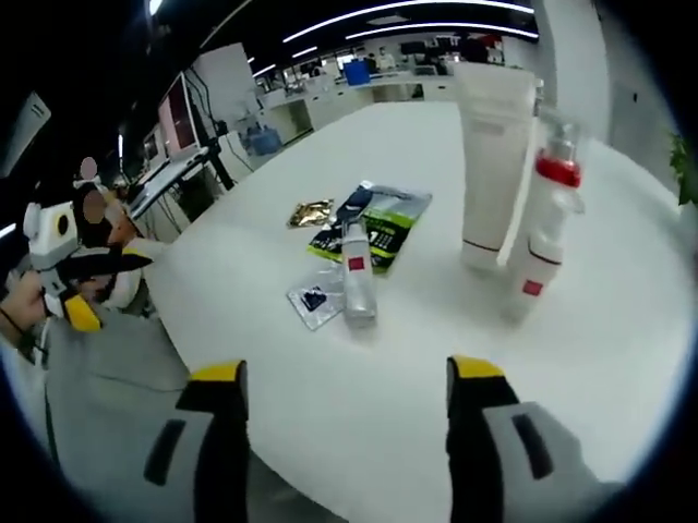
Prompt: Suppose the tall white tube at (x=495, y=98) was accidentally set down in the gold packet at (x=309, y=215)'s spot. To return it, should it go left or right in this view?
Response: right

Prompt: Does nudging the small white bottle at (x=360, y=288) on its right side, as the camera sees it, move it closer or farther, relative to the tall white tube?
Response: farther

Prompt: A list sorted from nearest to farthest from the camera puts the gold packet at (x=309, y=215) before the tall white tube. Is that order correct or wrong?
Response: wrong

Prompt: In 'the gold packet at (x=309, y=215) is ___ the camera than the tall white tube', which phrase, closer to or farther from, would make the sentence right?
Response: farther from

